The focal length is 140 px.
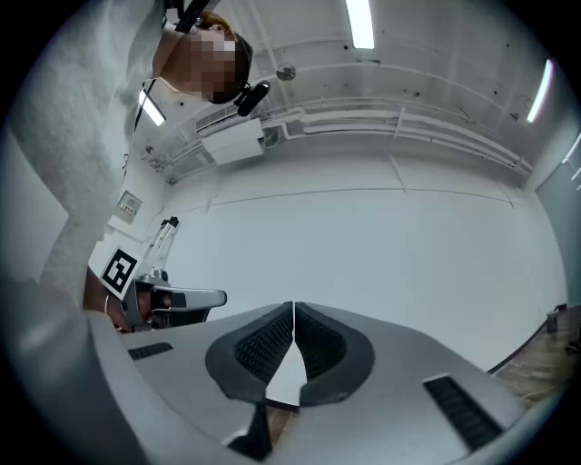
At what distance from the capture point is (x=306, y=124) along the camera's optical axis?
53.17 inches

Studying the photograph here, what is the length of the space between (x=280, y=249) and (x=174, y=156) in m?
2.924

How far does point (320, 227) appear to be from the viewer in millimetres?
1254

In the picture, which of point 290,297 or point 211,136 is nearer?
point 290,297

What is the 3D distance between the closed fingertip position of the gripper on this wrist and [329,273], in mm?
1033

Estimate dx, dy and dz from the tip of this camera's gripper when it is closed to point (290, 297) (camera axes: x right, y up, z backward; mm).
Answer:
(-9, -461, -936)

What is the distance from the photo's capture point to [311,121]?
126.2cm

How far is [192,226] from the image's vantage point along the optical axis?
1.723 meters

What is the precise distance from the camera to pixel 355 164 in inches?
59.54

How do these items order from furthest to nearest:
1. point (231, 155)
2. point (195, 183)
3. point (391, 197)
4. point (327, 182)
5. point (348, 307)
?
1. point (195, 183)
2. point (231, 155)
3. point (327, 182)
4. point (391, 197)
5. point (348, 307)

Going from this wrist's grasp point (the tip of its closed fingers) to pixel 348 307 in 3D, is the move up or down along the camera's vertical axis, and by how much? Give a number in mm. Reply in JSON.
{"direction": "down", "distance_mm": 497}

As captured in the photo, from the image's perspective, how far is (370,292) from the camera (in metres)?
0.909

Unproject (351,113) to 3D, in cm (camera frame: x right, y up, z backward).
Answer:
(62.8, 126.9, -110.2)

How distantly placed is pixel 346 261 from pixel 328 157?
1395mm

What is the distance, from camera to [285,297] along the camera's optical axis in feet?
3.446

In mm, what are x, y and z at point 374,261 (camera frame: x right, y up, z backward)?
(667, -224, -1004)

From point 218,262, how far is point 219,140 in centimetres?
165.0

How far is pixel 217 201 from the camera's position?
1813 millimetres

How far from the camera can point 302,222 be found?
1.322 meters

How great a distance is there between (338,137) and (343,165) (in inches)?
29.96

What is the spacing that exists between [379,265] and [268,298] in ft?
3.099

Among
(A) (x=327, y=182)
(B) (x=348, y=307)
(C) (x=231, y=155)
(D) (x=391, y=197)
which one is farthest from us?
(C) (x=231, y=155)

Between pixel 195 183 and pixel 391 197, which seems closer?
pixel 391 197

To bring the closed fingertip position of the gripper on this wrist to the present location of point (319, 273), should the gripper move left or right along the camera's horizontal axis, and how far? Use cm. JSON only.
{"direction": "right", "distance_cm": 22.5}

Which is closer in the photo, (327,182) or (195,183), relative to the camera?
(327,182)

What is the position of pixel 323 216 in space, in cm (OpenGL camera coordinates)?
(30.4, 16.3, -129.4)

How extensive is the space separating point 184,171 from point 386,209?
3.656 metres
